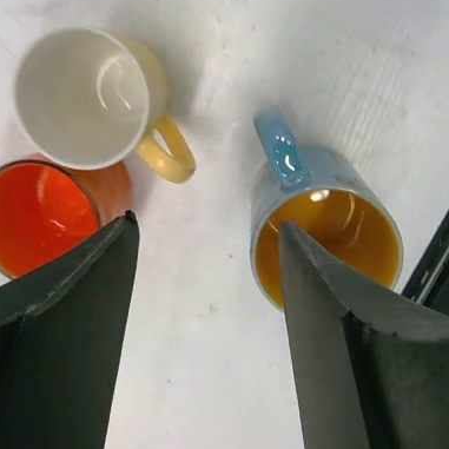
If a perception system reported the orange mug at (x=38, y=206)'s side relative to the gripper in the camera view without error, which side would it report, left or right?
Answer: left
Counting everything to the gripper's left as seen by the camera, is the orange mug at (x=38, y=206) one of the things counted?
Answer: yes
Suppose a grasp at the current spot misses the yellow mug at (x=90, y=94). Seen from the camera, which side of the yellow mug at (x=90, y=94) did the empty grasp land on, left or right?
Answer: right
